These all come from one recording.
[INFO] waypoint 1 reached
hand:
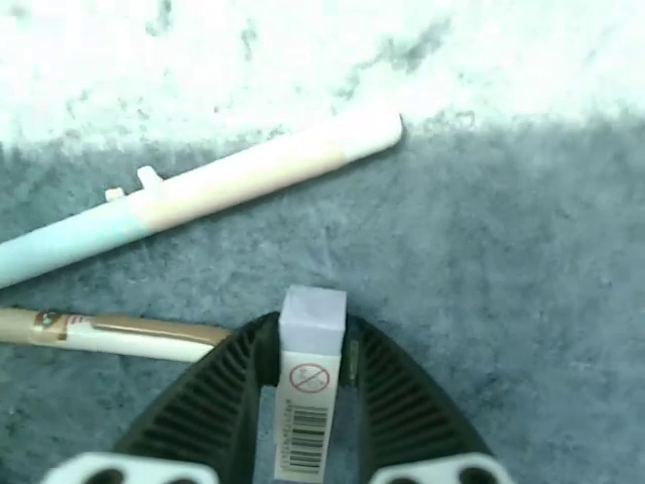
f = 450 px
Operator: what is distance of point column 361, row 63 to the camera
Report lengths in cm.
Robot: around 11.2 centimetres
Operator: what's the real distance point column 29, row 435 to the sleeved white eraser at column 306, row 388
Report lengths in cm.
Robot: around 11.8 centimetres
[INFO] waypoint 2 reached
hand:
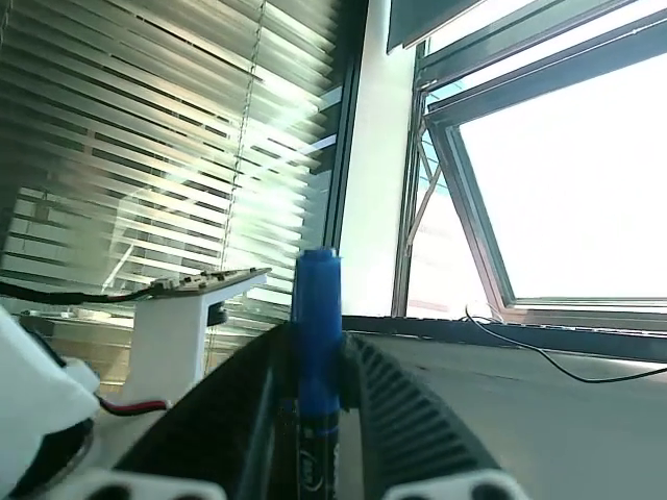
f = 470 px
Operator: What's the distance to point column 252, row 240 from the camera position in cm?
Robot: around 75.4 centimetres
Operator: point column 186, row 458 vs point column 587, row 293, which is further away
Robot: point column 587, row 293
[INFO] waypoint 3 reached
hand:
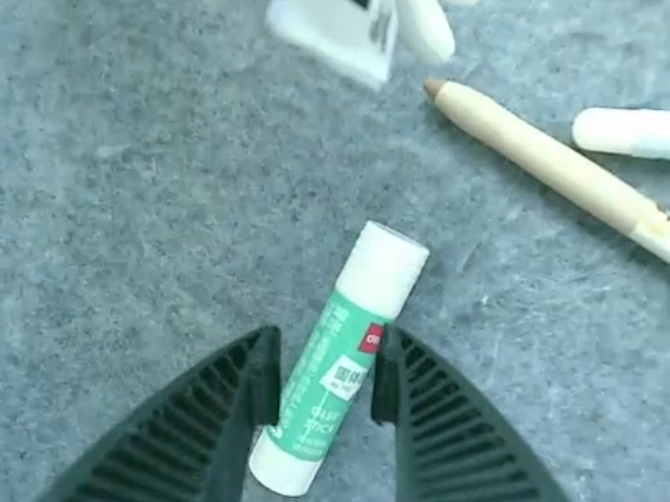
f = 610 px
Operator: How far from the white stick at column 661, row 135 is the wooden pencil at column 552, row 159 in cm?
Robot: around 2.6 centimetres
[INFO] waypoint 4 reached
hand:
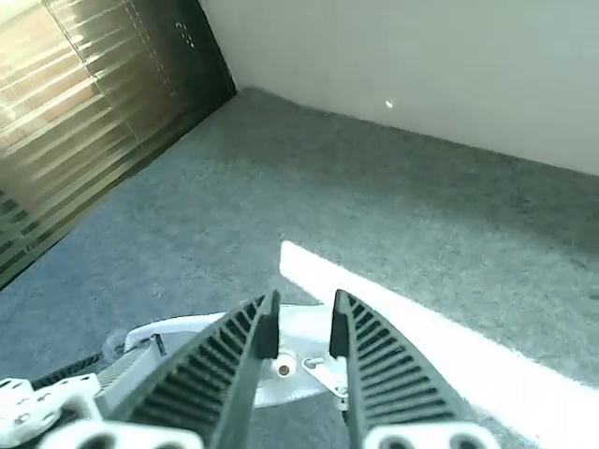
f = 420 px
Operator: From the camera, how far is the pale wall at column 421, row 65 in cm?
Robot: around 47.1 centimetres
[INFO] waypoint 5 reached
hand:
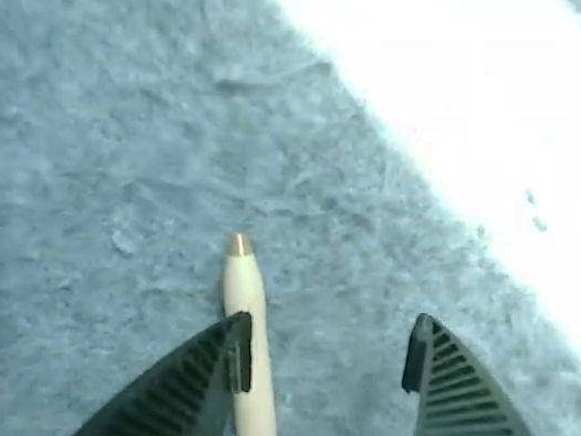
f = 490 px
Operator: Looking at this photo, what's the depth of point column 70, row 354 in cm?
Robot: around 13.4 centimetres
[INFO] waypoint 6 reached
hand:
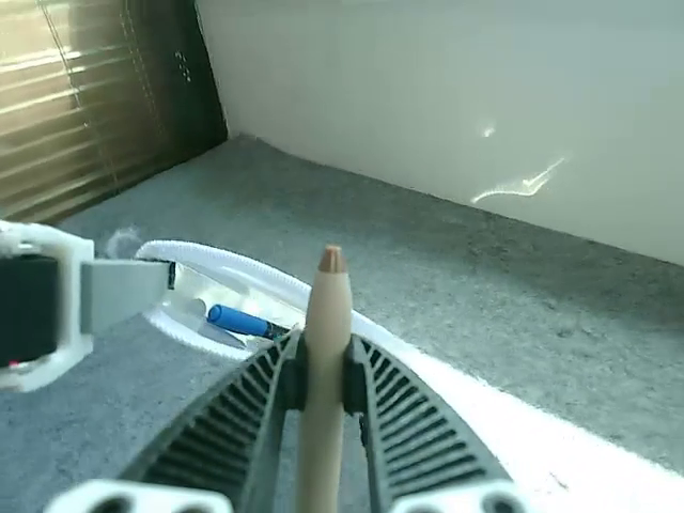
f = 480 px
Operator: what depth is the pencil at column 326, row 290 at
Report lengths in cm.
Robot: around 12.2 centimetres
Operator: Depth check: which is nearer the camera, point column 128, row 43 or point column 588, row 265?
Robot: point column 588, row 265
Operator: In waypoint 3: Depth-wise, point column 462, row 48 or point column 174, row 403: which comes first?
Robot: point column 174, row 403
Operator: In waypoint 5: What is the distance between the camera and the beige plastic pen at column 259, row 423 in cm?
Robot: around 13.3 centimetres
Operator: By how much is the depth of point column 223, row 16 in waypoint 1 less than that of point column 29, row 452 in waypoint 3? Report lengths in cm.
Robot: 11.3 centimetres
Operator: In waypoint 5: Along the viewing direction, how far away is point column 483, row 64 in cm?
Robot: around 13.5 centimetres
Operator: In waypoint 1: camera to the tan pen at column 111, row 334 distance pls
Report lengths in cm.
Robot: around 13.7 centimetres
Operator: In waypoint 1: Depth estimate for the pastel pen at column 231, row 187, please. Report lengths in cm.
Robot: around 11.6 centimetres
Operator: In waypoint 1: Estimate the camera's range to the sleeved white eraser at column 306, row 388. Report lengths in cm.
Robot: around 12.2 centimetres
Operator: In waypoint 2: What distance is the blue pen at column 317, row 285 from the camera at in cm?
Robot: around 12.1 centimetres
